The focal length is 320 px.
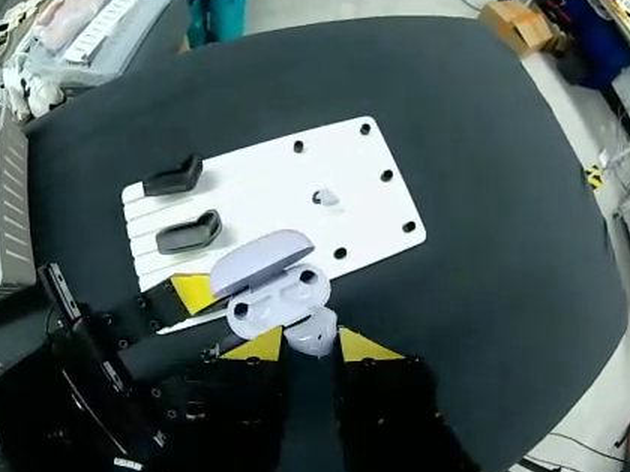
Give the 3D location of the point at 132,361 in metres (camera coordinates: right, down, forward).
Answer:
(-0.186, 0.134, 0.270)

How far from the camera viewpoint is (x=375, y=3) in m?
1.454

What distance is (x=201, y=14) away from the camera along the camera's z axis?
104.0cm

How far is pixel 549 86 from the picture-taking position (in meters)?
1.512

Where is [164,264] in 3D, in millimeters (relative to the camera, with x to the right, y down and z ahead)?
(-149, 30, 289)

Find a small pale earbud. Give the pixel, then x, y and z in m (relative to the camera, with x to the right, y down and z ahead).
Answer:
[309,334], at (-0.002, 0.036, 0.110)

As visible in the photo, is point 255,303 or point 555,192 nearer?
point 255,303

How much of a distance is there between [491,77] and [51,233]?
2.213 ft

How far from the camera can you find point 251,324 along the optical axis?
12.5cm

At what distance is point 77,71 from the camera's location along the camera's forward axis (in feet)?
1.286

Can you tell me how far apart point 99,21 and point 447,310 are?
0.861 meters

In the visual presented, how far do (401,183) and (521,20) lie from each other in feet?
6.598

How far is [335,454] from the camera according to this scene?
0.907 ft

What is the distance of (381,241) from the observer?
32.2 cm

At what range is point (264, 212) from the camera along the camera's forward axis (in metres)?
0.313

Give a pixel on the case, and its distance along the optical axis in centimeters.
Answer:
[276, 300], 12.8 centimeters

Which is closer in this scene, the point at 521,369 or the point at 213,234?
the point at 213,234

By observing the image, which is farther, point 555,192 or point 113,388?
point 555,192

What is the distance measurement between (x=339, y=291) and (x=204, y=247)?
14.0 centimetres
